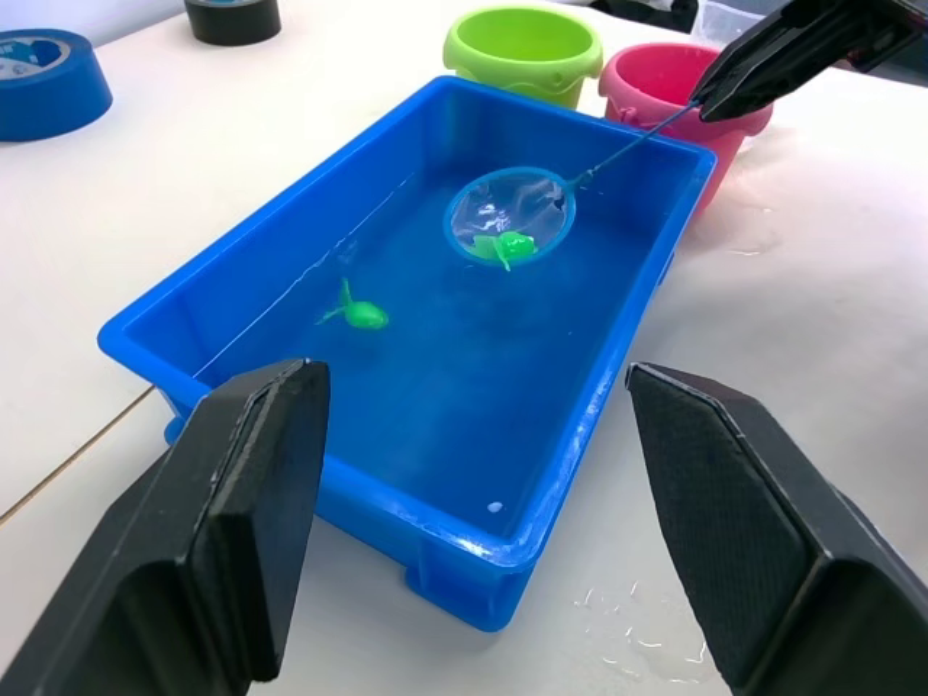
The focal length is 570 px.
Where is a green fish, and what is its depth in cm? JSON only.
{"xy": [514, 245], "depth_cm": 30.3}
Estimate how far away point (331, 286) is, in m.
0.325
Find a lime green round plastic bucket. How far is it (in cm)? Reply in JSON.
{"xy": [529, 51], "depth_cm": 45.9}
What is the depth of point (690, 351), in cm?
32.9
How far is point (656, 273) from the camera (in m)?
0.261
